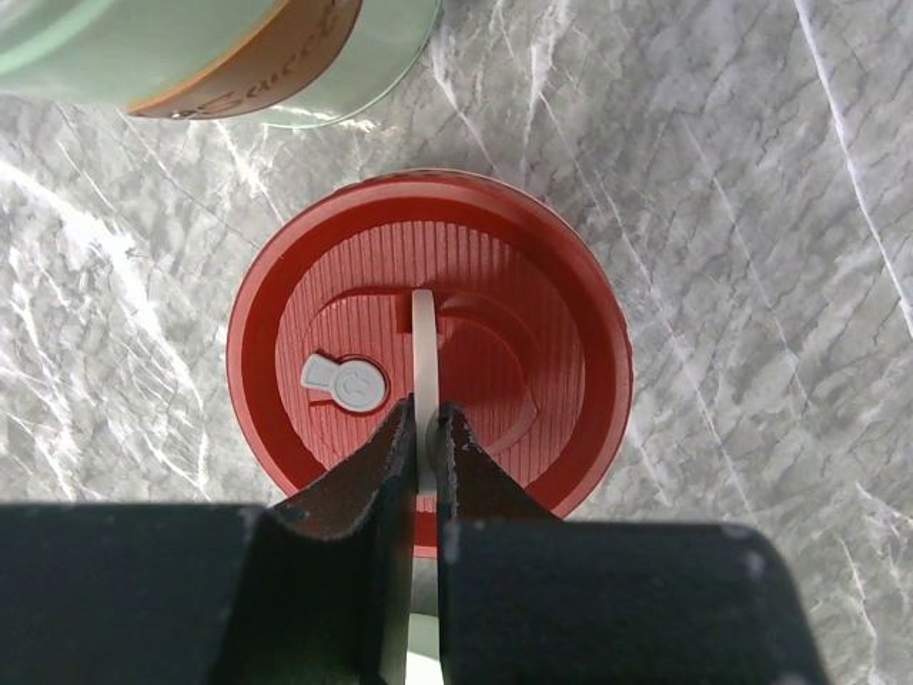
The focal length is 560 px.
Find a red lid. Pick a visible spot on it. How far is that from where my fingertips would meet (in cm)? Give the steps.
Where the fingertips would meet: pixel (432, 412), depth ≈ 14.9 cm
Red lid: pixel (534, 343), depth ≈ 15.3 cm
Ahead = object depth - fingertip depth = 15.3 - 14.9 = 0.4 cm
Right of the fingertips ≈ 2.8 cm
Down from the fingertips ≈ -1.8 cm
Distance = √(ahead² + right² + down²) = √(0.4² + 2.8² + (-1.8)²) = 3.4 cm
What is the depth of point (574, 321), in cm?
15.2
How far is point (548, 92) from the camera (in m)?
0.186
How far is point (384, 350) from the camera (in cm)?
15.5
